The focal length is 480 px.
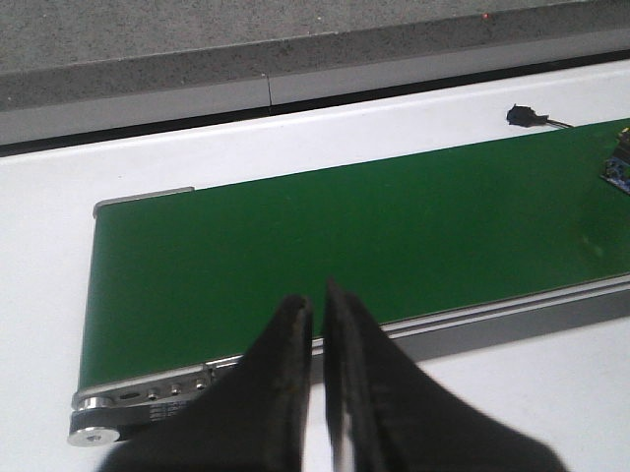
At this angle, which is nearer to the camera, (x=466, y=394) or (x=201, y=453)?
(x=201, y=453)

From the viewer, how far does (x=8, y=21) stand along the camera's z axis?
0.522 meters

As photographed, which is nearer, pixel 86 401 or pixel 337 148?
pixel 86 401

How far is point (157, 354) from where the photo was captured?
0.993ft

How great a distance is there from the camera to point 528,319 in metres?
0.348

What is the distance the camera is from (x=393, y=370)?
0.253 ft

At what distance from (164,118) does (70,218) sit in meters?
0.150

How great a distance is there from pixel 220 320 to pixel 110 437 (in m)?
0.090

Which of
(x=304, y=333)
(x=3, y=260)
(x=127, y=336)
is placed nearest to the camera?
(x=304, y=333)

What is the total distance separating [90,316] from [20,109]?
0.929 feet

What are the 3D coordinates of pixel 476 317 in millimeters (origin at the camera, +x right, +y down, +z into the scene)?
(109, 69, 327)

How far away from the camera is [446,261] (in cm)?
34.4

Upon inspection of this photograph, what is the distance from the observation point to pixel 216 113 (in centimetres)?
55.1

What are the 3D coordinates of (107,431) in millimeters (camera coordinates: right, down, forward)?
(-118, 123, 277)

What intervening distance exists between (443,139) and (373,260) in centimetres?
24.0

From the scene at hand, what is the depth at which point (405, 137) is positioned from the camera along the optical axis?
53.5 cm

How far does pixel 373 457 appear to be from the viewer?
6.3 centimetres

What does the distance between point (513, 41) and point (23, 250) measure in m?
0.556

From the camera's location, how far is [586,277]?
13.12 inches

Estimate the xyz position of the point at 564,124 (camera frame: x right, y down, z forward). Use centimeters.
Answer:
(27.5, -10.0, 53.9)

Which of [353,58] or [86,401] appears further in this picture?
[353,58]

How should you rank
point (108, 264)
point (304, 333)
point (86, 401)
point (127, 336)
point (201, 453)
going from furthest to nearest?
point (108, 264) → point (127, 336) → point (86, 401) → point (304, 333) → point (201, 453)

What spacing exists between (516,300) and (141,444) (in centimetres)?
31.2
